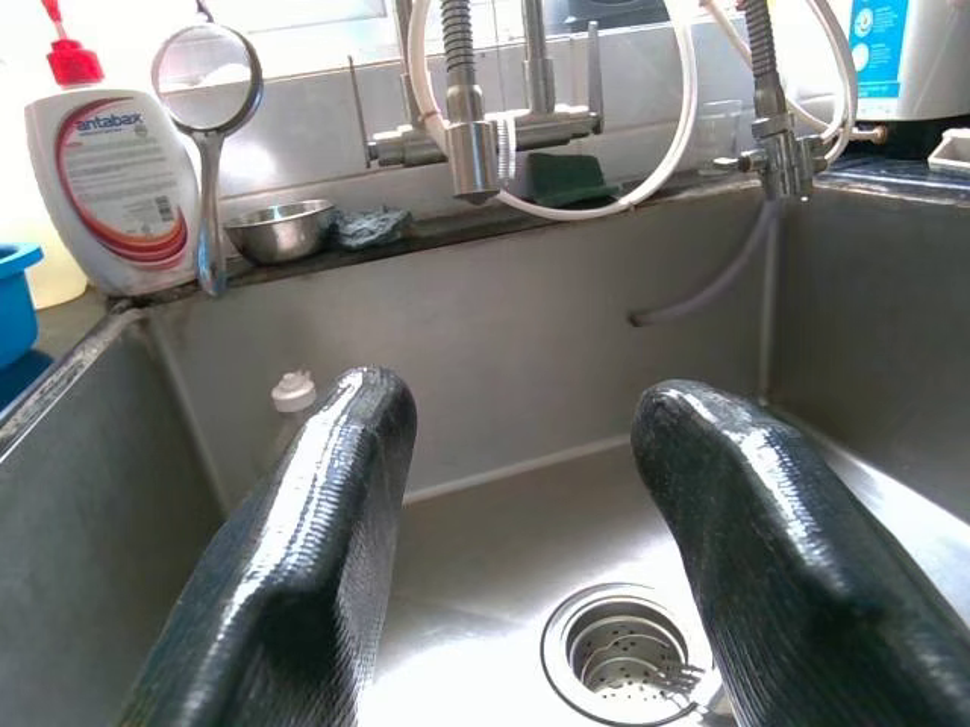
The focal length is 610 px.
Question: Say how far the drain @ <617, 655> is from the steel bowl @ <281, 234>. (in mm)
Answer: 385 millimetres.

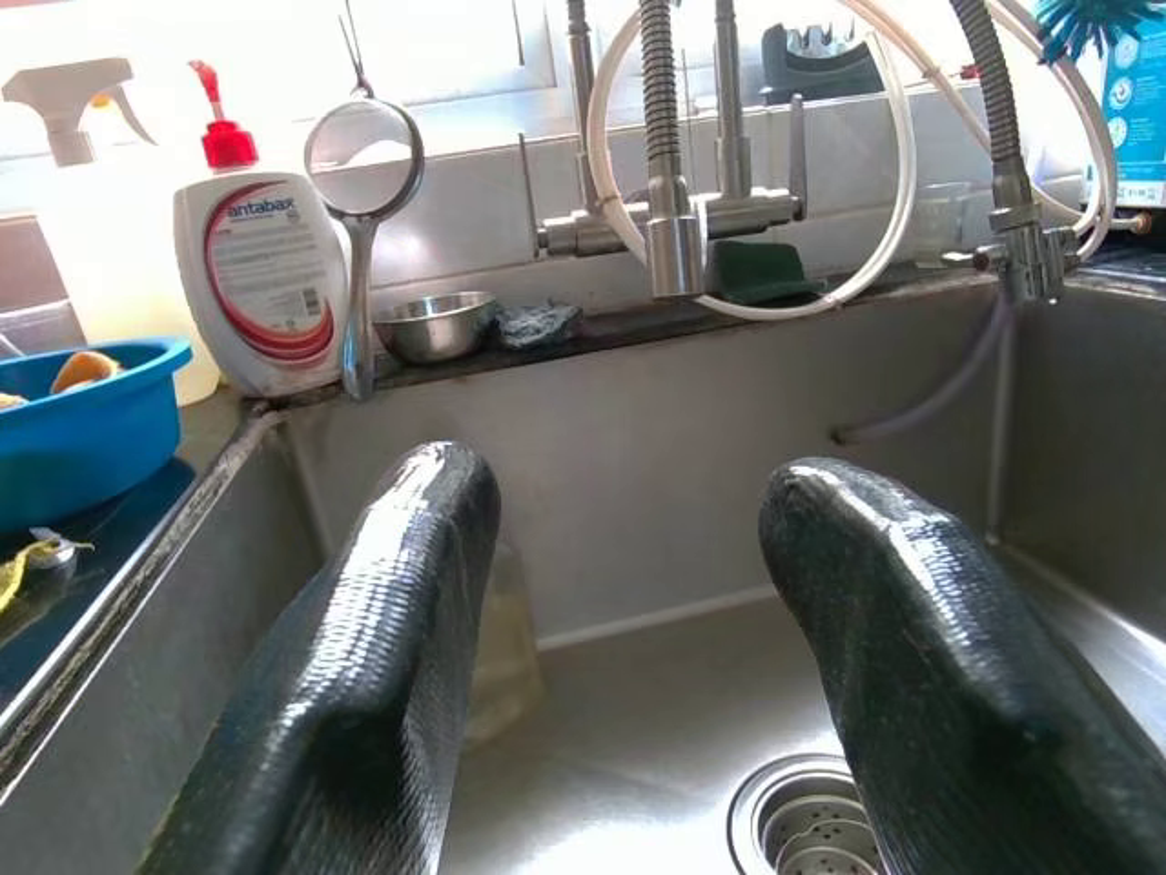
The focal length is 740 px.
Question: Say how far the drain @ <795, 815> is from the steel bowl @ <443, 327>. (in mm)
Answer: 366 millimetres.

